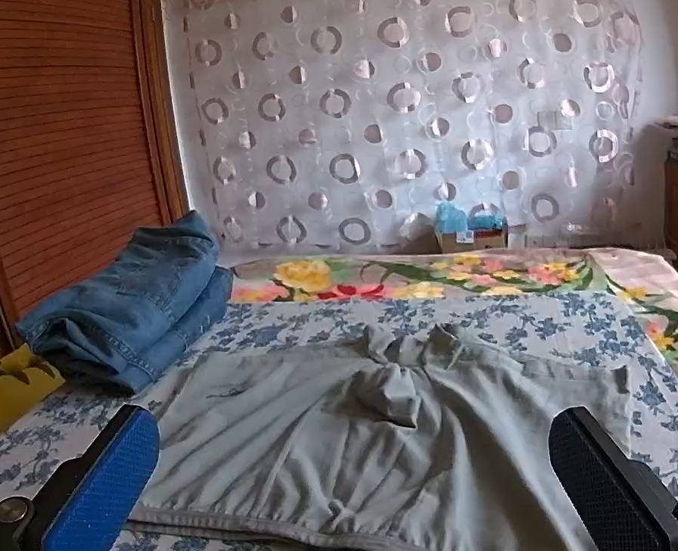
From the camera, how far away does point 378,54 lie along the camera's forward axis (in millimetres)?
2044

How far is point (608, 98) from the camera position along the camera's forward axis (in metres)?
1.81

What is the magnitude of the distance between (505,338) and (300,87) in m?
2.07

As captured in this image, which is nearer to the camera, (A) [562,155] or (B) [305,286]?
(B) [305,286]

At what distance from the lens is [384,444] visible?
0.26 metres

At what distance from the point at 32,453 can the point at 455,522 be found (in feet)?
1.06

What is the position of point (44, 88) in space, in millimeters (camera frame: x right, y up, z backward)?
(-706, 454, -948)

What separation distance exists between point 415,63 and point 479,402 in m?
2.04

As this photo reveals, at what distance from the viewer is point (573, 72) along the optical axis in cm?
182.6

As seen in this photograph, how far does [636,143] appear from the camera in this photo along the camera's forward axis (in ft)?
5.99

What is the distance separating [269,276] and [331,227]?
3.280 ft

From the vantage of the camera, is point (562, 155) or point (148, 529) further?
point (562, 155)

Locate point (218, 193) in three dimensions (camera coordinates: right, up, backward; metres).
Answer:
(-0.626, 0.428, -2.449)

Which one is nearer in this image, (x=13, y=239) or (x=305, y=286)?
(x=13, y=239)

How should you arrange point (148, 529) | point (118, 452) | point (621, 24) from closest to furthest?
point (118, 452)
point (148, 529)
point (621, 24)

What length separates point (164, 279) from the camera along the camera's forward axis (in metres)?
0.47

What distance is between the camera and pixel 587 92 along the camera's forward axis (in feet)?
6.01

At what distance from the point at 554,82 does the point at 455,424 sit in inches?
81.14

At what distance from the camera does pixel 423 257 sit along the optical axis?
58.23 inches

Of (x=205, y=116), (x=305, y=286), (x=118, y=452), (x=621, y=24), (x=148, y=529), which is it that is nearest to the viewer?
(x=118, y=452)

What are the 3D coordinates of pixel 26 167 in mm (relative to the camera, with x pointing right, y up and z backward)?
(-700, 249, -910)

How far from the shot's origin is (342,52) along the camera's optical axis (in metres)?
2.08

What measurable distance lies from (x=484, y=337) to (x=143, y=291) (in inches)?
12.51
